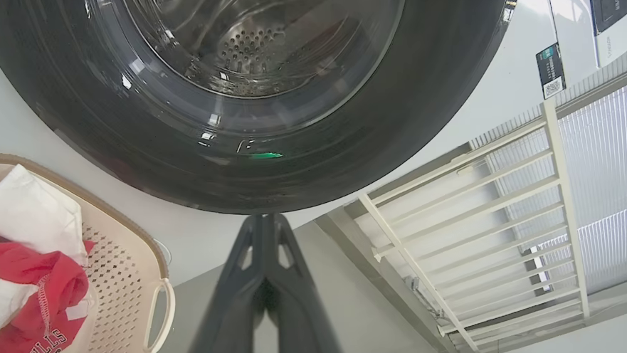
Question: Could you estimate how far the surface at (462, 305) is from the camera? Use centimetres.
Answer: 264.3

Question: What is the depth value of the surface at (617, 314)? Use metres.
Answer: 2.621

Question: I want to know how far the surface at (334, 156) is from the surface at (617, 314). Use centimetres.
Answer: 320.6

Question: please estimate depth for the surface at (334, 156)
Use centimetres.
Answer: 43.9

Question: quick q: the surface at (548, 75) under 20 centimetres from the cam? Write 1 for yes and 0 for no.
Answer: 0

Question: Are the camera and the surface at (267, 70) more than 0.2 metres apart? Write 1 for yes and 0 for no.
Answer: 1

